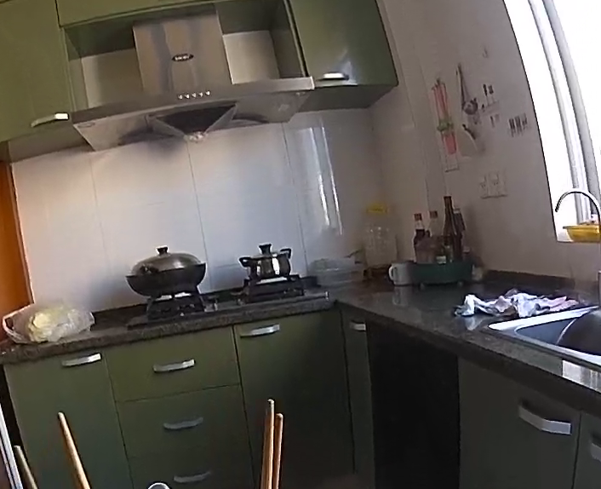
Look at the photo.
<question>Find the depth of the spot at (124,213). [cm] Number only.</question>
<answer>230.5</answer>
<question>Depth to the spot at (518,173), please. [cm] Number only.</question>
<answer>163.7</answer>
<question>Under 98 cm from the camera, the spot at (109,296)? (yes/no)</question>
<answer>No</answer>
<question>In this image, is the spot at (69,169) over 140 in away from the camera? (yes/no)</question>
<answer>No</answer>
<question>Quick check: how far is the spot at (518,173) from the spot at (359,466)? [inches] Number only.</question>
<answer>47.7</answer>
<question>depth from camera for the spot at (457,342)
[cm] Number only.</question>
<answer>103.2</answer>
